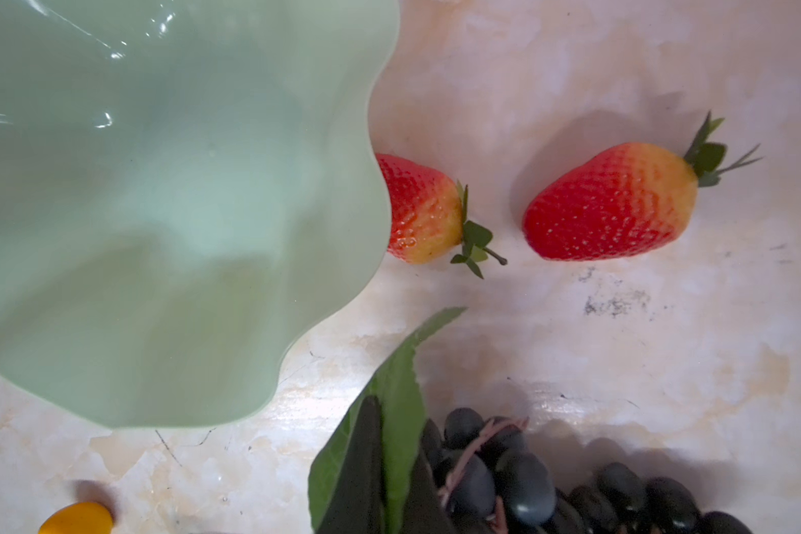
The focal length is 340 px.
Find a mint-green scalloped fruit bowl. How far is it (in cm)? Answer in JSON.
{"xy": [150, 204], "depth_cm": 20.2}
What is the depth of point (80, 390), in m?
0.151
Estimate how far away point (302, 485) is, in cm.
19.2
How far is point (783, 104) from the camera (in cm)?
13.8
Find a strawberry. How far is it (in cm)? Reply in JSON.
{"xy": [615, 209], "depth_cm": 12.6}
